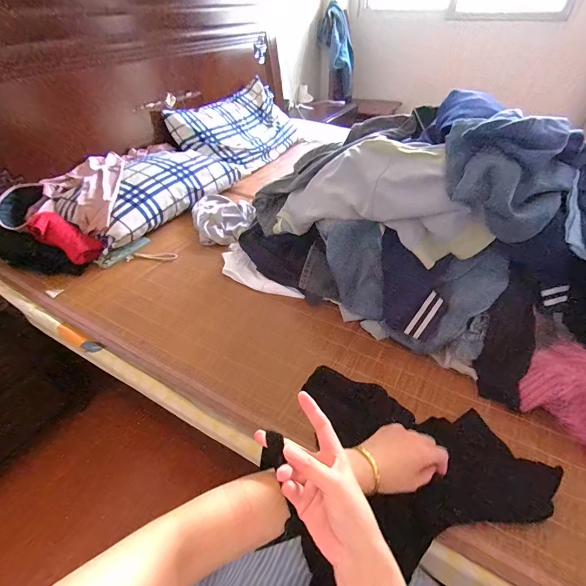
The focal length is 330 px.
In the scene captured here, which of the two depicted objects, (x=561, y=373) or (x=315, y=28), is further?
(x=315, y=28)

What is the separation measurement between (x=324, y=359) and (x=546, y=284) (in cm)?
43.5

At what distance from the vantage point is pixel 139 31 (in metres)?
1.20

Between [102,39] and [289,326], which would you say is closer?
[289,326]

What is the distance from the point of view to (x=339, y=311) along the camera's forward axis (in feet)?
2.58

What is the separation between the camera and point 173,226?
1061mm

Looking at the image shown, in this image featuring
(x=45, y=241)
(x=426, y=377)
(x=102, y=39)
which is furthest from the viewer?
(x=102, y=39)

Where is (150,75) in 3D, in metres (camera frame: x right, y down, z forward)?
(-0.576, -0.877, 1.342)

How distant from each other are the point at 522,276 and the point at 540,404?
0.23 meters

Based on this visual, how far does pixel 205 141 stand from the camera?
1339 millimetres

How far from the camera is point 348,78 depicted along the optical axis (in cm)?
228.6

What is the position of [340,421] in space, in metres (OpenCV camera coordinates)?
(0.081, 0.217, 0.561)

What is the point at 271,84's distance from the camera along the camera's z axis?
1.83m

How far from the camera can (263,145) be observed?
1466mm

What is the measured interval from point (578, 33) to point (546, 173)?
210.7 centimetres

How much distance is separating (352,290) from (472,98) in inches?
17.97

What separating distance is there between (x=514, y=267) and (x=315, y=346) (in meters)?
0.41

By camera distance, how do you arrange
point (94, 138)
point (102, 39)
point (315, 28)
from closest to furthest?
point (102, 39), point (94, 138), point (315, 28)

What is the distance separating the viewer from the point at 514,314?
0.62 m

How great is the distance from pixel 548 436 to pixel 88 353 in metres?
0.89

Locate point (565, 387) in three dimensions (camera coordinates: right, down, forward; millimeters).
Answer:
(441, 153, 538)

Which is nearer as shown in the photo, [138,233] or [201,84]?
[138,233]

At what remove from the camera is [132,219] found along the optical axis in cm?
95.5
